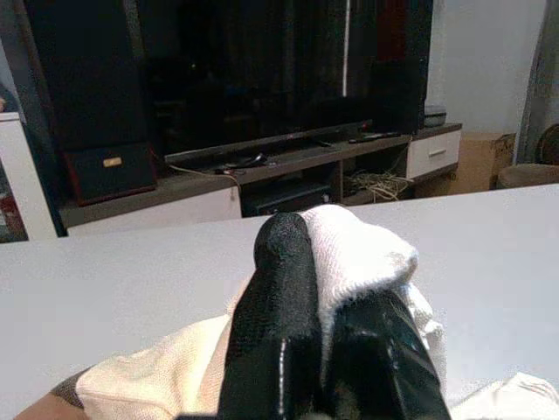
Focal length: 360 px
From the camera, how far is the point at 517,369? No need to be exact.

Approx. 243 millimetres

Determine whether the point at 39,231 is positioned farther from the camera than the point at 20,360. Answer yes or no.

Yes

Checking: how far is the point at 81,144 from my camera right now? No need to be exact.

Approx. 925 millimetres

How far is the point at 81,144 located from the point at 517,369? No need to be exact.

Approx. 1008 millimetres

At what distance from the camera does the point at 65,129 appear? No need to be exact.

Approx. 897 millimetres

Checking: how far is the point at 45,124 from my camera right now? No need to be exact.

Approx. 1005 millimetres

